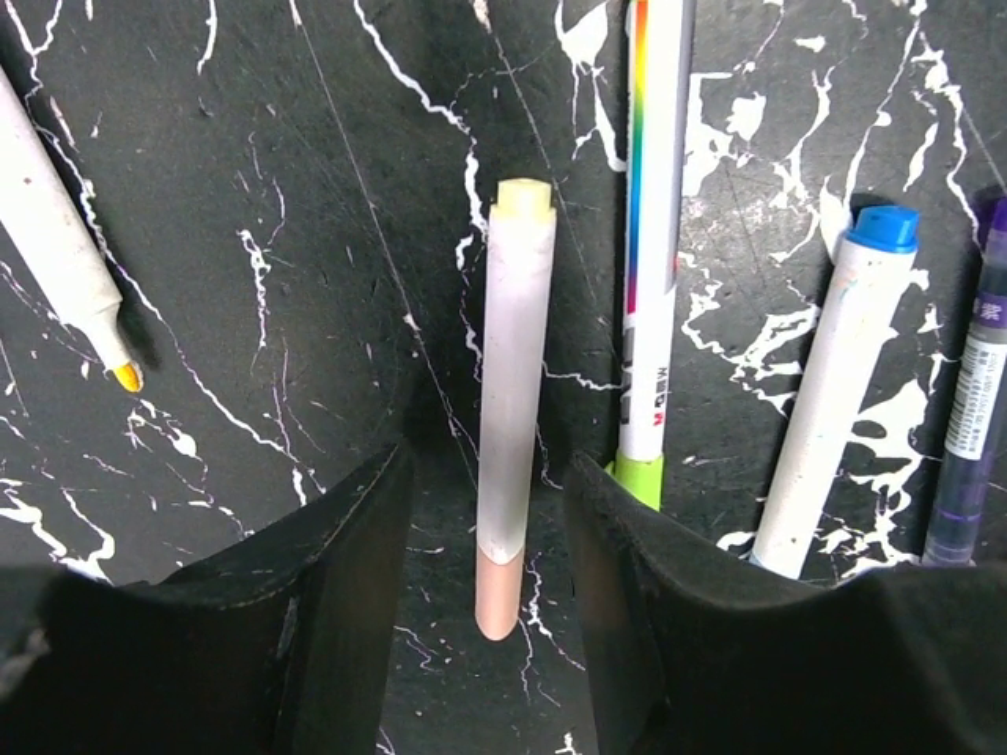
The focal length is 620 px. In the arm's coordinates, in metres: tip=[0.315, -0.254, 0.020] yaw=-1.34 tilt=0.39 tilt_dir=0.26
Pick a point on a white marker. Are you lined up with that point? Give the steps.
White marker: at (878, 247)
Going straight down, the gripper lands at: (484, 459)
Offset right in the image ≈ 0.077 m
Offset up in the image ≈ 0.055 m
Image right, in the arm's axes = (cos(yaw), sin(yaw)) = (cos(-1.34), sin(-1.34)) = (0.229, -0.973)
Image up, in the arm's axes = (-sin(yaw), cos(yaw)) = (0.973, 0.229)
Move = offset right * image right + offset up * image up = 0.077 * (0.229, -0.973) + 0.055 * (0.973, 0.229) = (0.071, -0.062) m
New position = tip + move = (0.315, -0.254) + (0.071, -0.062) = (0.386, -0.316) m
Distance to move = sqrt(0.071^2 + (-0.062)^2) = 0.094 m
Lined up (within 0.02 m)? 0.094 >= 0.02, so no
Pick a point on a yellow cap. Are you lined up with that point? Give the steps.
Yellow cap: at (523, 197)
Going straight down, the gripper lands at: (484, 459)
Offset right in the image ≈ 0.008 m
Offset up in the image ≈ 0.063 m
Image right, in the arm's axes = (cos(yaw), sin(yaw)) = (cos(-1.34), sin(-1.34)) = (0.229, -0.973)
Image up, in the arm's axes = (-sin(yaw), cos(yaw)) = (0.973, 0.229)
Move = offset right * image right + offset up * image up = 0.008 * (0.229, -0.973) + 0.063 * (0.973, 0.229) = (0.063, 0.007) m
New position = tip + move = (0.315, -0.254) + (0.063, 0.007) = (0.378, -0.247) m
Distance to move = sqrt(0.063^2 + 0.007^2) = 0.063 m
Lined up (within 0.02 m)? 0.063 >= 0.02, so no
